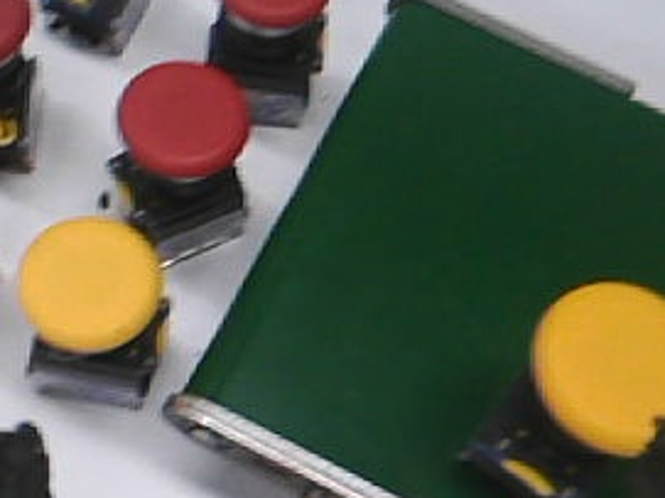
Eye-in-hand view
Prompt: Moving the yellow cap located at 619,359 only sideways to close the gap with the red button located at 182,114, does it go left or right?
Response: Left.

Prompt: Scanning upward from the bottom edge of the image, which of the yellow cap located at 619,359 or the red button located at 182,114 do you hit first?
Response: The yellow cap.

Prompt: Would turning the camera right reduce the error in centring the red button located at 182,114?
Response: No.

